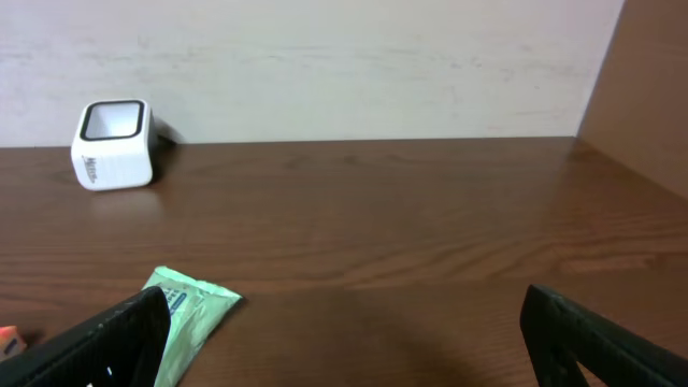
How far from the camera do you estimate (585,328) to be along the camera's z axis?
68mm

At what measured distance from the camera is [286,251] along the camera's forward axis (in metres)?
0.359

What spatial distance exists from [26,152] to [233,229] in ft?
1.367

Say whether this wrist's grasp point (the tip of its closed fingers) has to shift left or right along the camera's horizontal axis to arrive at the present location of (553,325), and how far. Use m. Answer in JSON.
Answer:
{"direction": "right", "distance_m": 0.049}

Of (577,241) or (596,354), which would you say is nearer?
(596,354)

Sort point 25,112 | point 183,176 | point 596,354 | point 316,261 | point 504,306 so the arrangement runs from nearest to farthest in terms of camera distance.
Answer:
point 596,354 < point 504,306 < point 316,261 < point 183,176 < point 25,112

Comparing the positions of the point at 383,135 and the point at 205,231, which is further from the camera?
the point at 383,135

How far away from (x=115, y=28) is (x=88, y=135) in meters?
0.165

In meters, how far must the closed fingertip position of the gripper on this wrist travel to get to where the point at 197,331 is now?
0.207

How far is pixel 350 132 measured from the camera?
60.0cm

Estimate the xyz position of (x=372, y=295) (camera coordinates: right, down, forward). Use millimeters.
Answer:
(28, 92, 312)

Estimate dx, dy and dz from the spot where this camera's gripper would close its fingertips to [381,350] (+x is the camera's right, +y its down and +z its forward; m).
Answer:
(0.031, 0.087, 0.171)

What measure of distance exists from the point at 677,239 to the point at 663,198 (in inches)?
4.11

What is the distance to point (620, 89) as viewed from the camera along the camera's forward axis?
0.555 m

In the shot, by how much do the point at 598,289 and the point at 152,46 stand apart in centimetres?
62.1

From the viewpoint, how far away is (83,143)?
422mm

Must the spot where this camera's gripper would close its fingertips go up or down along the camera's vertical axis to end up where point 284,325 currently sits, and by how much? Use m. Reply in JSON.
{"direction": "down", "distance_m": 0.073}

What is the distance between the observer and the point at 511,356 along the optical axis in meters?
0.264

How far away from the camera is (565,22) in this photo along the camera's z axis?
544mm

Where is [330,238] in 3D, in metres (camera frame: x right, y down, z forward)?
(-0.011, 0.050, 0.379)

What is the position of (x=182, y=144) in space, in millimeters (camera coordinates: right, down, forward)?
(-264, -79, 578)

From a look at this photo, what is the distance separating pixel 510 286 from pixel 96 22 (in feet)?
2.010

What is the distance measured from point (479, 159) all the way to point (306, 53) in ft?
1.039

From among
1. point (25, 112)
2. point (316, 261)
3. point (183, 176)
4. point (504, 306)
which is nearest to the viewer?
point (504, 306)

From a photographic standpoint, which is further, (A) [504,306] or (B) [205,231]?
(B) [205,231]

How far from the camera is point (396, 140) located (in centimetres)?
61.4

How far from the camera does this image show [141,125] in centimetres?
45.5
